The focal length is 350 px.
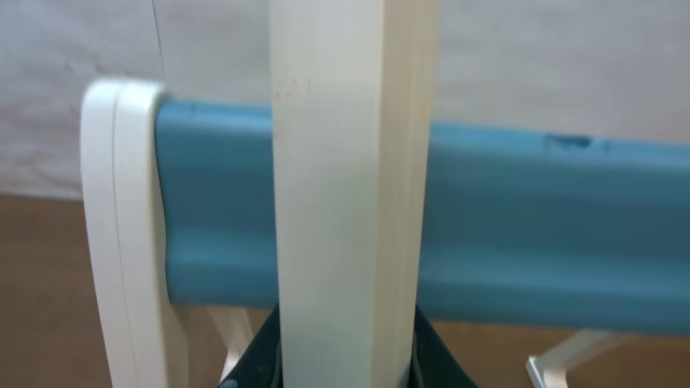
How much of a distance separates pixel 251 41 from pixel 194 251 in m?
0.313

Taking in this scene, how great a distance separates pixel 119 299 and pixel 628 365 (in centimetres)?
45.9

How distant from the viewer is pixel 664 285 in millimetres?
125

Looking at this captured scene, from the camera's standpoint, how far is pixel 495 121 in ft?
1.344

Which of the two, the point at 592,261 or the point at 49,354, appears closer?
the point at 592,261

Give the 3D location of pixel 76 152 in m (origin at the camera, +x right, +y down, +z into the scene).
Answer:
(-0.339, -0.055, 0.444)

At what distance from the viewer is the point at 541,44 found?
36.8cm

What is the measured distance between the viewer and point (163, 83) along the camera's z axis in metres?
0.395

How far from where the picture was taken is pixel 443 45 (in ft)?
1.218

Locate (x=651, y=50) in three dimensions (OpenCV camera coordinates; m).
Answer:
(0.326, -0.154, 0.370)

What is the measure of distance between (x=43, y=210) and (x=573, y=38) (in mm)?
680

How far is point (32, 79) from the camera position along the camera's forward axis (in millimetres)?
398

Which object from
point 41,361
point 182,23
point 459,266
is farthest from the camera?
point 182,23

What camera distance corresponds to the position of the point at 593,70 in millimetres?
381

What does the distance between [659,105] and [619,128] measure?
0.044 m

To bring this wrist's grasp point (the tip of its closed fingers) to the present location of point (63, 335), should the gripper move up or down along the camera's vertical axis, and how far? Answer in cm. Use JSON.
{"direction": "down", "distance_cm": 10.3}

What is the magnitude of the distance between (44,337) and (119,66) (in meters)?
0.285

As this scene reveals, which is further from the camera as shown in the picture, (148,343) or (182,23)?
(182,23)

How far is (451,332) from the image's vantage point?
0.373 metres

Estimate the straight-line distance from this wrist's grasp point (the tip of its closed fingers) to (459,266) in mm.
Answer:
48

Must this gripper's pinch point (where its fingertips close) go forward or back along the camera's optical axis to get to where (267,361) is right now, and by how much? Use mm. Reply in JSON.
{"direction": "back", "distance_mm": 26}

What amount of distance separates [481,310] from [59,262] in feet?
1.541

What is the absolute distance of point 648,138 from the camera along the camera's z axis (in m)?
0.419

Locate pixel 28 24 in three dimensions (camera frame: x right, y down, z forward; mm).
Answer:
(-330, -180, 369)

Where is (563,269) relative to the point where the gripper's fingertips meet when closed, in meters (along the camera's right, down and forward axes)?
(0.079, -0.004, 0.026)

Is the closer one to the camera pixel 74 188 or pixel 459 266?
pixel 459 266

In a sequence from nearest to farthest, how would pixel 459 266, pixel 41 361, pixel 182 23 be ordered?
pixel 459 266 < pixel 41 361 < pixel 182 23
